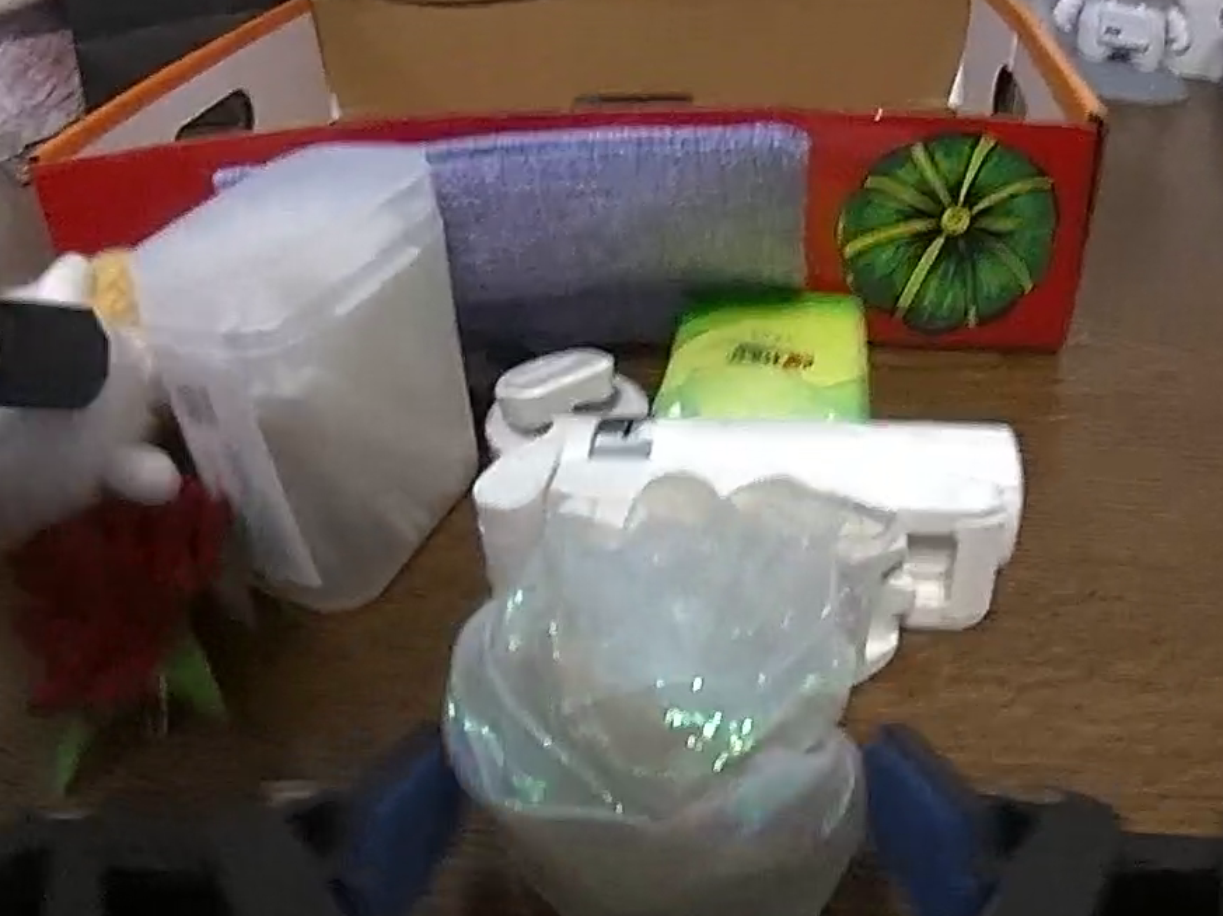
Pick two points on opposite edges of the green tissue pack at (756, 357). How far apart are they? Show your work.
Actual span ≈ 4.8 cm
Edges: (668, 357), (867, 357)
Apparent span = 867 - 668 = 199 px
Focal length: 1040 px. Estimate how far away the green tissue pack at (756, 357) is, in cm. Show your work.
Distance = focal length * actual span / apparent span = 1040 * 4.8 / 199 = 25.1 cm
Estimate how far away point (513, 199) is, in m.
0.221
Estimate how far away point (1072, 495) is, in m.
0.233
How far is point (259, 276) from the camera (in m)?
0.175
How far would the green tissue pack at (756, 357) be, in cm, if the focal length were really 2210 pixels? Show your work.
Distance = focal length * actual span / apparent span = 2210 * 4.8 / 199 = 53.3 cm
